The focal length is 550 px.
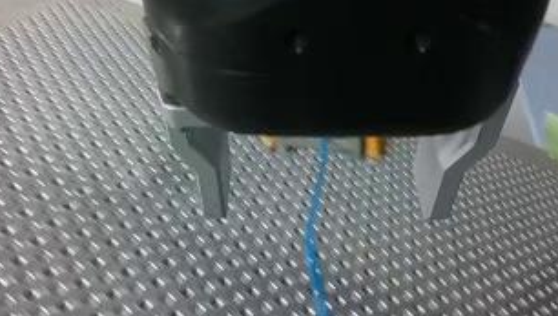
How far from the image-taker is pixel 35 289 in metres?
0.322

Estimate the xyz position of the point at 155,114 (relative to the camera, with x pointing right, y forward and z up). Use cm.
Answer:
(-11.5, 52.2, 4.1)

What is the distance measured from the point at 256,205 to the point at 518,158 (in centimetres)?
40.1

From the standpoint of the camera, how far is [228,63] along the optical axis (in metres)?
0.085

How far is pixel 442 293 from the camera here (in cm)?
43.0

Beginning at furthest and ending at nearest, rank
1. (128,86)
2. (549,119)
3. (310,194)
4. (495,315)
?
1. (549,119)
2. (128,86)
3. (310,194)
4. (495,315)

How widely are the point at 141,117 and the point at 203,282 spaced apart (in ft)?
0.659

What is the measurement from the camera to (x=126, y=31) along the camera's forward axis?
0.653 meters

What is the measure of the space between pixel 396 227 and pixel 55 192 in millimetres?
279

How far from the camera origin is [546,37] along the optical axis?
109.0 centimetres

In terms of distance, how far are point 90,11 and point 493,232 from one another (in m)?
0.515

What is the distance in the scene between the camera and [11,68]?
51.4cm

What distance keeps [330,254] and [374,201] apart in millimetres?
100

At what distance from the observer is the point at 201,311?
1.142ft

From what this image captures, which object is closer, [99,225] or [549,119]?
[99,225]

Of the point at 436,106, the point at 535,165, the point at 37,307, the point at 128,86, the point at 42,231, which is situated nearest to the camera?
the point at 436,106

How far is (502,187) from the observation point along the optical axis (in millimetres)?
613

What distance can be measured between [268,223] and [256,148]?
108 mm

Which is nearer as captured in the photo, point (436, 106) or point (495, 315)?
point (436, 106)

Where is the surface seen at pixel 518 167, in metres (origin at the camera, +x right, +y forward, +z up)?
(0.289, 0.669, -0.011)

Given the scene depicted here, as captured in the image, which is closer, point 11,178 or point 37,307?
point 37,307

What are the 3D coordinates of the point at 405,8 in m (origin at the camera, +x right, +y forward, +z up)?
(0.018, 0.078, 0.021)

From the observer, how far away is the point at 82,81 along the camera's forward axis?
1.748 feet
